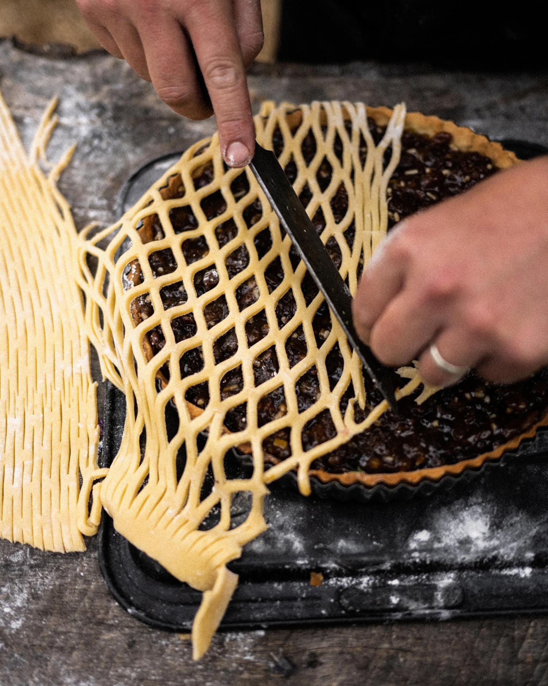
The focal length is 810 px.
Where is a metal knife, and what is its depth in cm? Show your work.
Position in the image: (317, 260)
Endpoints: (255, 142), (397, 410)
Size in pixels = √((397 − 255)² + (410 − 142)²) = 303 px
Physical size ≈ 18.0 cm
Depth = focal length × physical size / size in pixels = 810 × 18.0 / 303 = 48.1 cm
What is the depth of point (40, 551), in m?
0.48
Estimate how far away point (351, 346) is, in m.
0.47
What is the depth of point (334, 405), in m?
0.45
